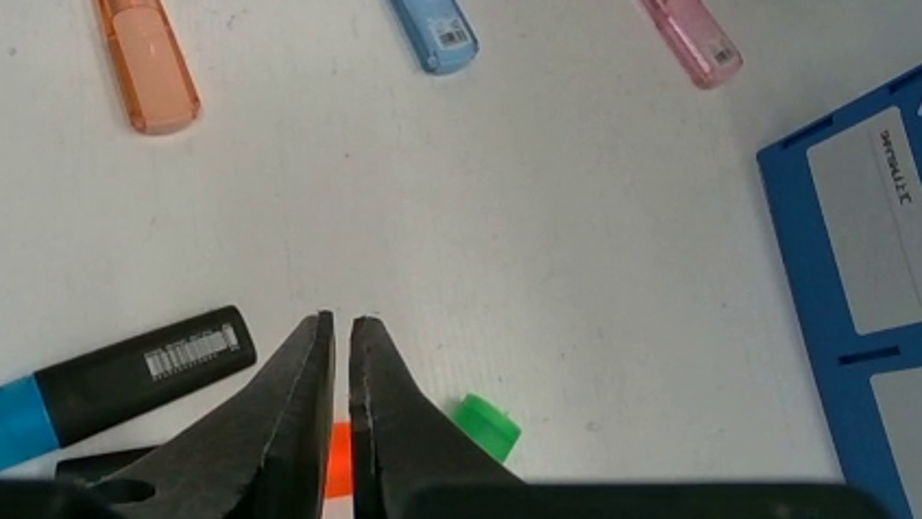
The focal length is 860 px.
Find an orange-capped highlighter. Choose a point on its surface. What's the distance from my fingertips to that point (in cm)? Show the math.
Where the fingertips would meet: at (341, 339), depth ≈ 14.9 cm
Orange-capped highlighter: at (155, 83), depth ≈ 32.5 cm
Ahead = object depth − fingertip depth = 32.5 − 14.9 = 17.6 cm
Right of the fingertips ≈ -7.8 cm
Down from the fingertips ≈ -7.7 cm
Distance = √(ahead² + right² + down²) = √(17.6² + (-7.8)² + (-7.7)²) = 20.7 cm
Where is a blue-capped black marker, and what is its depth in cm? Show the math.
Position in the image: (103, 389)
Opposite edges: (85, 356), (110, 426)
Size in the image = √((110 − 85)² + (426 − 356)²) = 74 px
True size ≈ 2.5 cm
Depth = focal length × true size / size in the image = 860 × 2.5 / 74 = 29.1 cm
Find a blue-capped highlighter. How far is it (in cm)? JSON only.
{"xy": [432, 18], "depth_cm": 37.1}
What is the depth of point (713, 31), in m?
0.419
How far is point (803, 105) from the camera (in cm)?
44.0
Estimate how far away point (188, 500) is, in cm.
7.4
